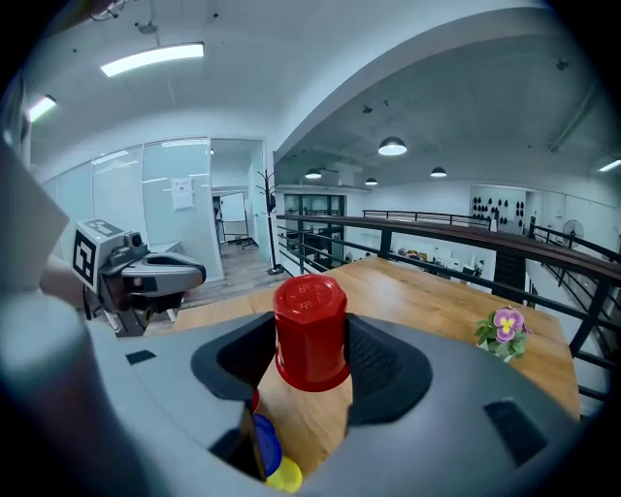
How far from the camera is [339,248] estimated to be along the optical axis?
632.3 centimetres

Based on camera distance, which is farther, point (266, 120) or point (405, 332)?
point (266, 120)

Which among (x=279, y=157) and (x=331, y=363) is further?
(x=279, y=157)

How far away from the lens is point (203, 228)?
1976 millimetres

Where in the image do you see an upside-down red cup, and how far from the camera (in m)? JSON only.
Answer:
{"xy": [311, 330], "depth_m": 0.078}

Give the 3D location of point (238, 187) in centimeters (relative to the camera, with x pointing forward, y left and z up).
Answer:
(413.4, 226.0, 175.0)

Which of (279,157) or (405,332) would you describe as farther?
(279,157)

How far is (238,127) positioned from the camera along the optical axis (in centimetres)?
188.4

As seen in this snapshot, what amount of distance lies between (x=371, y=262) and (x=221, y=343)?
31.93 inches

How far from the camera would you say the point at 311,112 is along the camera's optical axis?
1239mm

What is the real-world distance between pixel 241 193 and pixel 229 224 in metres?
1.183

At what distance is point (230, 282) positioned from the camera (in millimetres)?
2183

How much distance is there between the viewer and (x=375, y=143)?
12.869 feet

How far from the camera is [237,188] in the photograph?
4.178 meters

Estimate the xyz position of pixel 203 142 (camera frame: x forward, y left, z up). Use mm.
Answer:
(1685, 1653, 1565)

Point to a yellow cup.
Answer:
(284, 475)

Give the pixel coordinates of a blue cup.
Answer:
[264, 447]

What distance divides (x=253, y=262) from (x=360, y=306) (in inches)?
117.49

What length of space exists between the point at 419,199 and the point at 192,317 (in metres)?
6.469

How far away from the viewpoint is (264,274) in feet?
8.213
